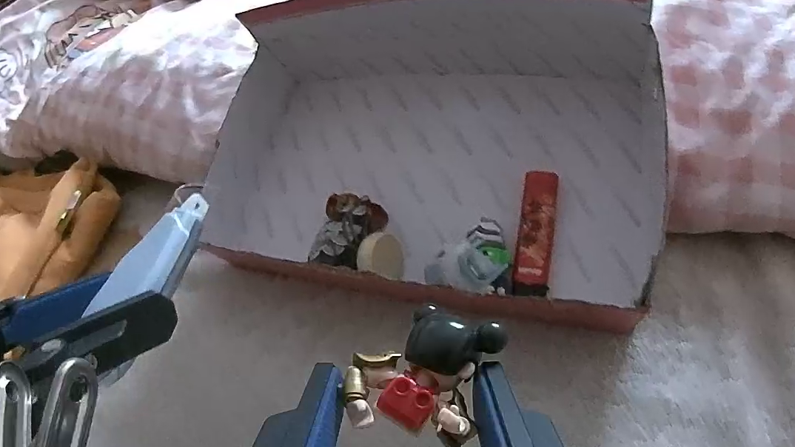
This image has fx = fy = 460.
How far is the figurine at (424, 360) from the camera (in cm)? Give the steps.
Physical size ~ 3.3 cm
Opposite edges: (406, 429), (439, 308)
Apparent size = sqrt((439 - 406)**2 + (429 - 308)**2) = 125 px
Distance = focal length * physical size / apparent size = 460 * 3.3 / 125 = 12.1 cm
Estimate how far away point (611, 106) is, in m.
0.261
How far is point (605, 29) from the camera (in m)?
0.222
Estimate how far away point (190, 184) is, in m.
0.379
